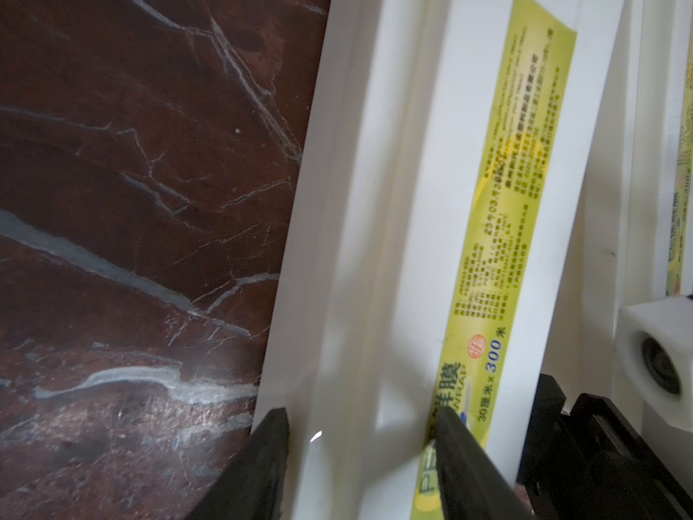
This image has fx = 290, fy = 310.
What's the extra depth of the spot at pixel (31,451) beyond the spot at pixel (459,269) (m)? Reply in plain English.
Along the optical axis, the spot at pixel (31,451) is offset behind the spot at pixel (459,269) by 0.032 m.
For my depth test, please say which of the spot at pixel (430,219) and the spot at pixel (532,393) is the farther object. Reply in plain English.
Comparing the spot at pixel (430,219) with the spot at pixel (532,393), the object at greater depth is the spot at pixel (532,393).
camera to the spot at pixel (196,128) distance pls
(in m) Reply in plain English.
From the lens, the spot at pixel (196,128) is about 0.130 m away.
Distance of the spot at pixel (510,368) from camera < 0.07 m?
no
What's the spatial distance between the spot at pixel (430,219) and the spot at pixel (532,393) (m)? Reply in plain English.
The straight-line distance between the spot at pixel (430,219) and the spot at pixel (532,393) is 0.080 m.
Estimate the distance that separates the spot at pixel (18,119) and the spot at pixel (510,368). (in m) Reply in plain English.
The distance of the spot at pixel (18,119) from the spot at pixel (510,368) is about 0.189 m.
